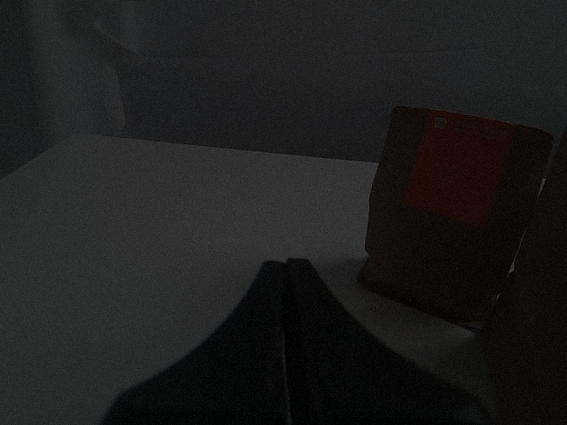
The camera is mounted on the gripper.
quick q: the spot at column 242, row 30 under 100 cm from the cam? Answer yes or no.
Yes
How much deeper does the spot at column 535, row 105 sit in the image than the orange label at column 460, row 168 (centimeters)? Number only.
46.1
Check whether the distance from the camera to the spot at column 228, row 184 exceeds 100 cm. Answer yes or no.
No
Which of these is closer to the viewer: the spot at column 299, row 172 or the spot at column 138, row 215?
spot at column 138, row 215
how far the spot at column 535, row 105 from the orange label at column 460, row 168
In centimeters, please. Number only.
57.8
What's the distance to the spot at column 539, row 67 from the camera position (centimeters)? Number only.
75.8
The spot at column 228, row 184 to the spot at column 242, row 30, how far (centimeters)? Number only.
34.5
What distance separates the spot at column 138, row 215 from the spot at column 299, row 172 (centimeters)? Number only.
23.0
